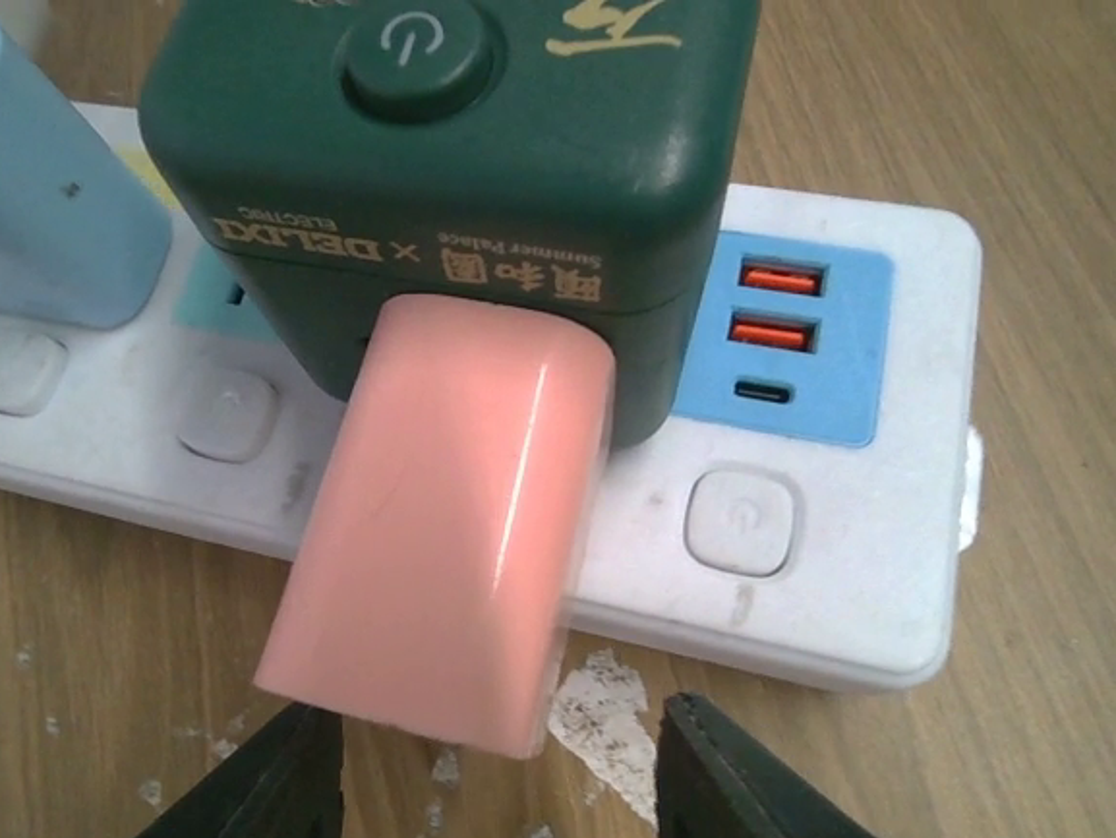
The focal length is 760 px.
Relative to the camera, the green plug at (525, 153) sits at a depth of 0.064 m.
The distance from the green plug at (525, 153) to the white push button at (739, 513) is 0.066 m.
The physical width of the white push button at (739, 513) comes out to 0.015 m.
